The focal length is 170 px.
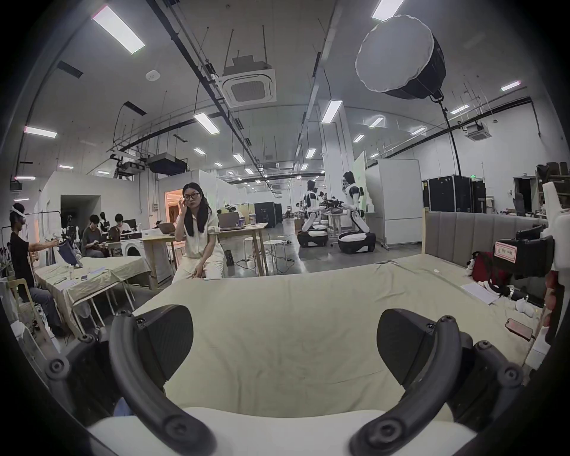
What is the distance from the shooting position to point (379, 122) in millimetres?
5858

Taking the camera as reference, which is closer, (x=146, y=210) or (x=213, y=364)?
(x=213, y=364)

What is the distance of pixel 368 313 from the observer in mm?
573

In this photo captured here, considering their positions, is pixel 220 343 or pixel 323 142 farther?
pixel 323 142

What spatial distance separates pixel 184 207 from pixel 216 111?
4401 mm

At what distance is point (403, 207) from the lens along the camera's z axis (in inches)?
111.95

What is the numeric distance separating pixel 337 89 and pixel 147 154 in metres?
7.736

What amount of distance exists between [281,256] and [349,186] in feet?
6.143

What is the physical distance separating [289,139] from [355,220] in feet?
20.042

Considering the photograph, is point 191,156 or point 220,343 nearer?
point 220,343

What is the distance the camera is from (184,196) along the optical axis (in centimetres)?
129.1

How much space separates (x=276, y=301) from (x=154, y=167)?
23.761 ft

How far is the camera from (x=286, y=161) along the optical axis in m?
8.085

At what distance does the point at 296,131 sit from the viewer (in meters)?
6.912

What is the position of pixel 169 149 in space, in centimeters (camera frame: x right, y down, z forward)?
(-495.6, -336.0, 560.1)

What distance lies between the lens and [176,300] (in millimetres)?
777

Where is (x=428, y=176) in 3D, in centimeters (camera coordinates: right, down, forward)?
(612.7, -224.7, 533.8)

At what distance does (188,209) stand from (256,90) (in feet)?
8.830

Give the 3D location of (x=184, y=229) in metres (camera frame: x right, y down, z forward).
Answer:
(-0.921, 0.008, 1.362)

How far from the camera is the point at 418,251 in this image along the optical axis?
2.406 m

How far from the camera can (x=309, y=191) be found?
3.874m

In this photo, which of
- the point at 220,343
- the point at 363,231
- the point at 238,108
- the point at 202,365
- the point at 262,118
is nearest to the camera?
the point at 202,365

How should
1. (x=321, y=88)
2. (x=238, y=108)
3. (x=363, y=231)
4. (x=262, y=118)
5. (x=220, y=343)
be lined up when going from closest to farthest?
(x=220, y=343) < (x=363, y=231) < (x=321, y=88) < (x=238, y=108) < (x=262, y=118)
